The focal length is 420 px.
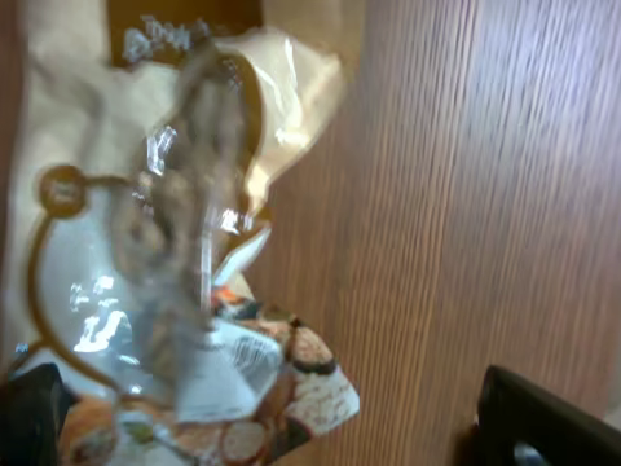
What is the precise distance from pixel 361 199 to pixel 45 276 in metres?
0.14

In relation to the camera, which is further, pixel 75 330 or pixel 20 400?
pixel 75 330

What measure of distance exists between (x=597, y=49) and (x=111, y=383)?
0.25m

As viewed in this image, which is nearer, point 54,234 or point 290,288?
point 54,234

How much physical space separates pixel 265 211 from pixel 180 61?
70 mm

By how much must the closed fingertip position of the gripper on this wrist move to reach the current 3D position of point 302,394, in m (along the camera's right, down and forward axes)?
(0.006, 0.019, 0.045)

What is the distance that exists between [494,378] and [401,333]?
0.12 m

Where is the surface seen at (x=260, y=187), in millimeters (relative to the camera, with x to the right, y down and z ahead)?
(-20, -18, 165)

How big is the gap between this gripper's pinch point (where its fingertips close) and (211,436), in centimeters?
7.6

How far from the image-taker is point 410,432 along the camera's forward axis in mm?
217

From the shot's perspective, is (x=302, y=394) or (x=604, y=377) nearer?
(x=302, y=394)

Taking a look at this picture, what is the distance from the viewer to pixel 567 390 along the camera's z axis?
220 millimetres

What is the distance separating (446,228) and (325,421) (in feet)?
0.36

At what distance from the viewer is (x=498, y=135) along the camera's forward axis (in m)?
0.20

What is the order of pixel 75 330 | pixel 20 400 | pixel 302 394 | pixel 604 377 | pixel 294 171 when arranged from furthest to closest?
pixel 604 377, pixel 294 171, pixel 75 330, pixel 302 394, pixel 20 400

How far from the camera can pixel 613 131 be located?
20.2 centimetres

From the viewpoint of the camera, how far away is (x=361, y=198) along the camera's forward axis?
0.20m

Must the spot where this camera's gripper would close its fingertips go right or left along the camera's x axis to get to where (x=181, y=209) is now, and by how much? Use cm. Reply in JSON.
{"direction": "left", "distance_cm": 3.9}

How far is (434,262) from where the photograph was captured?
0.673 feet

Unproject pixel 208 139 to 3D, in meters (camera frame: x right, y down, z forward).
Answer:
(-0.038, -0.035, 0.155)

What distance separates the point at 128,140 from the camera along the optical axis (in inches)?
6.41

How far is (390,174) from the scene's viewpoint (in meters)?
0.20

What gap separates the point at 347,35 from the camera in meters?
0.15

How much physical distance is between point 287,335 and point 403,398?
9.6 cm

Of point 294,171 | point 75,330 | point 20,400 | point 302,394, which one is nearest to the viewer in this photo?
point 20,400

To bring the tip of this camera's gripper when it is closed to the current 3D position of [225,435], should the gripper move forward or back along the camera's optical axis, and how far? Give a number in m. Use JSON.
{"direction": "forward", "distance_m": 0.056}

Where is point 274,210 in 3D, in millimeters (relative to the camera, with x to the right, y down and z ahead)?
(-17, -11, 196)
